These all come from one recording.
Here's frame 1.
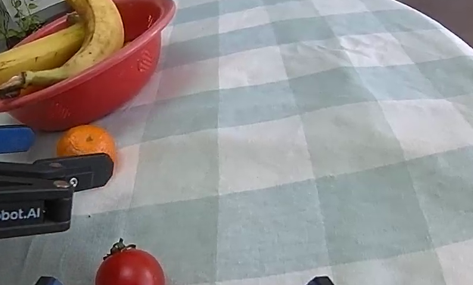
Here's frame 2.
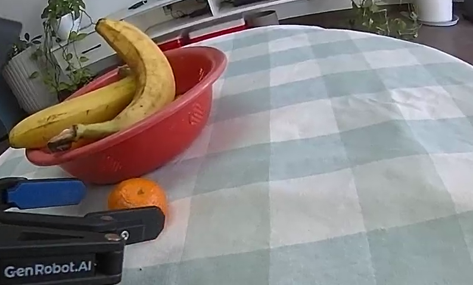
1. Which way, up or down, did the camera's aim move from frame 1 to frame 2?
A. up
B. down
A
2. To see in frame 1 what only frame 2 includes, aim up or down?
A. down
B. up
B
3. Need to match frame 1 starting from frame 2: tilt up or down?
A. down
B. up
A
